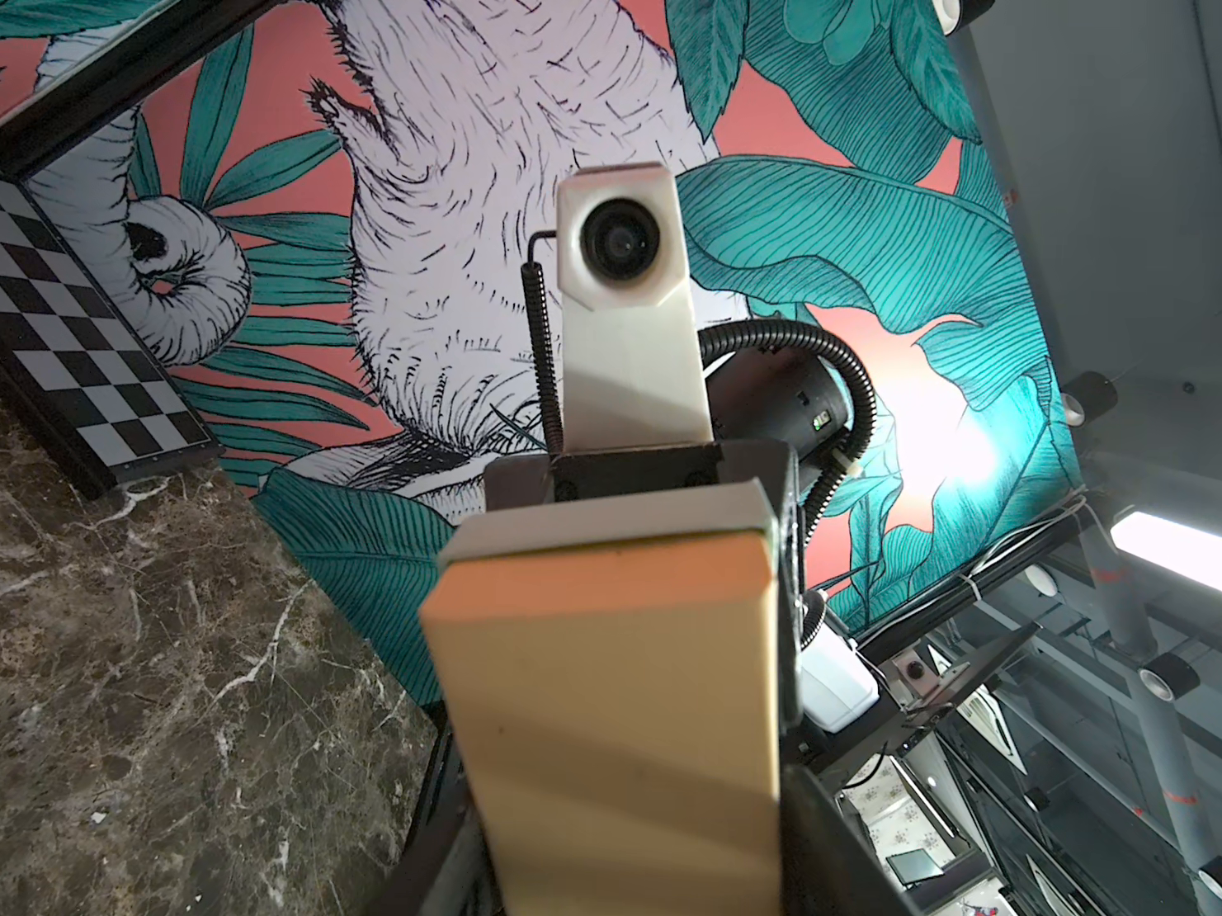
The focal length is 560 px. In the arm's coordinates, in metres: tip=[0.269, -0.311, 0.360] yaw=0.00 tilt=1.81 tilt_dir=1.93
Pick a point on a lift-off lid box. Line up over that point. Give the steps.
Lift-off lid box: pixel (617, 729)
Spot straight below the gripper: below the image
Gap right in the image ≈ -0.017 m
Gap up in the image ≈ -0.018 m (as if seen from straight overhead; perspective puts the point's pixel above the landing spot)
Image right, in the arm's axes = (cos(yaw), sin(yaw)) = (cos(0.00), sin(0.00)) = (1.000, 0.000)
Image up, in the arm's axes = (-sin(yaw), cos(yaw)) = (0.000, 1.000)
Move = gap right * image right + gap up * image up = -0.017 * (1.000, 0.000) + (-0.018) * (0.000, 1.000) = (-0.017, -0.018) m
Goal = tip + move = (0.269, -0.311) + (-0.017, -0.018) = (0.252, -0.329) m
Distance to move = sqrt((-0.017)^2 + (-0.018)^2) = 0.025 m
Lined up before the move (within 0.02 m)? 0.025 >= 0.02, so no
